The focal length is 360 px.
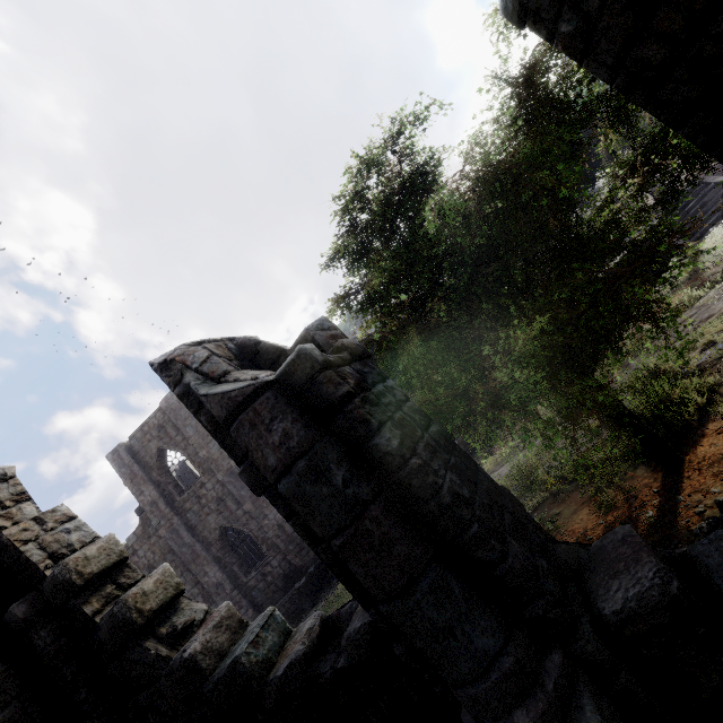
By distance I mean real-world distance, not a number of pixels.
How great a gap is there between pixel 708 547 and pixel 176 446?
23409 mm

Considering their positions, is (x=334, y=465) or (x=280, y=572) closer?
(x=334, y=465)

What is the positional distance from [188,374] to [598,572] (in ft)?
13.1

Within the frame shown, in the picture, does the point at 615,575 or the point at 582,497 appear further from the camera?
the point at 582,497

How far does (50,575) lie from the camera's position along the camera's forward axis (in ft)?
15.5

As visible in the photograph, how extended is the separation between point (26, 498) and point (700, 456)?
1123cm

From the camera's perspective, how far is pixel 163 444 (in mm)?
21641

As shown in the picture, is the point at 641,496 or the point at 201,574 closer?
the point at 641,496

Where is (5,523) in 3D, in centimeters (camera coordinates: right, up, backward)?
(-540, -245, -547)

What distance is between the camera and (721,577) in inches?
108

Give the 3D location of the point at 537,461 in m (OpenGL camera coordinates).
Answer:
(4.97, -2.83, -10.23)

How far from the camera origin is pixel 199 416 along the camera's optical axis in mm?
3436

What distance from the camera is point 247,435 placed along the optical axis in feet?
9.61

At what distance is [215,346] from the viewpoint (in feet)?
13.6

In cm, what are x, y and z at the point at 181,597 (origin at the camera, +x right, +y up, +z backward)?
(-253, -330, -507)

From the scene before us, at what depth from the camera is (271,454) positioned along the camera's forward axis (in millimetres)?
2834

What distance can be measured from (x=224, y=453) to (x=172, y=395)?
15.6 feet

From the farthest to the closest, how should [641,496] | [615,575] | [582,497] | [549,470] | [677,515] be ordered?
[549,470] > [582,497] > [641,496] > [677,515] > [615,575]

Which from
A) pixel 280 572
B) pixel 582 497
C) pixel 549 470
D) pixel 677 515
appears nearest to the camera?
pixel 677 515

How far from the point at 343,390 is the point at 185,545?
2250 centimetres

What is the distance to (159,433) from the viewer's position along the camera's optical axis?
2175 cm

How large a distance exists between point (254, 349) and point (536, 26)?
4.22 meters

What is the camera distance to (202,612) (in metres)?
4.86
